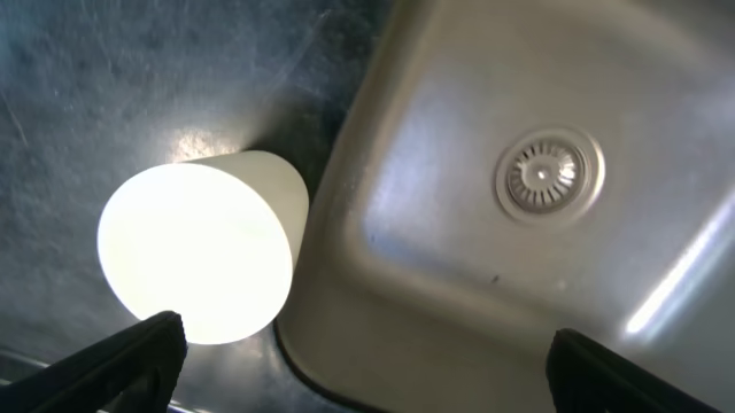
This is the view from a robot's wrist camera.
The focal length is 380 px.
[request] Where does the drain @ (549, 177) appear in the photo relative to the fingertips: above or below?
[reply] Above
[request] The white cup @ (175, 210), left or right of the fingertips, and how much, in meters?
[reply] Left 0.075 meters
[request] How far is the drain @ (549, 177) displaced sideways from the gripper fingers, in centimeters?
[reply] Right 10.3 centimeters
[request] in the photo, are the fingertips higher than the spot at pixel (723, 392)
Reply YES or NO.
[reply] YES
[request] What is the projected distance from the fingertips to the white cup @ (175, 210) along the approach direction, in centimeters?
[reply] 4.6 centimeters
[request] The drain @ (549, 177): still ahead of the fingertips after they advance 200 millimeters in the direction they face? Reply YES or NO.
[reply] NO
